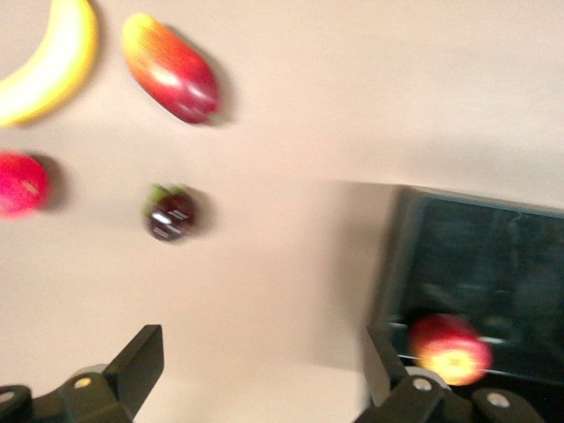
If the end effector travels 400 mm straight along where it's pointed, does it stop short of the small dark fruit at (171,215)?
(A) Yes (B) No

B

Up or down, going by the wrist camera, to point the end effector at the small dark fruit at (171,215)?
(A) up (B) down

A

Tell me the sideways offset of the small dark fruit at (171,215) relative to the end effector.
(A) right: 113 mm (B) left: 113 mm

B

